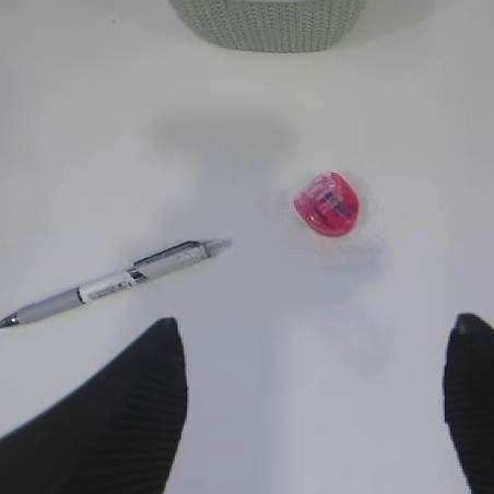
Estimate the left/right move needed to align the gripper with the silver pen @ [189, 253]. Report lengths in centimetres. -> 7.7 centimetres left.
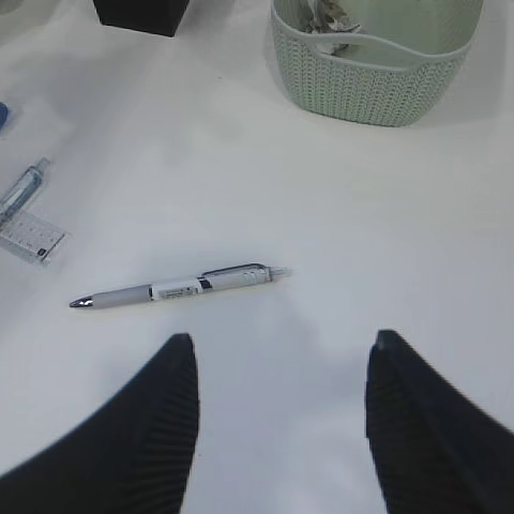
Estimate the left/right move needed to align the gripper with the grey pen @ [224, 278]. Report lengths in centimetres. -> 3.5 centimetres left.
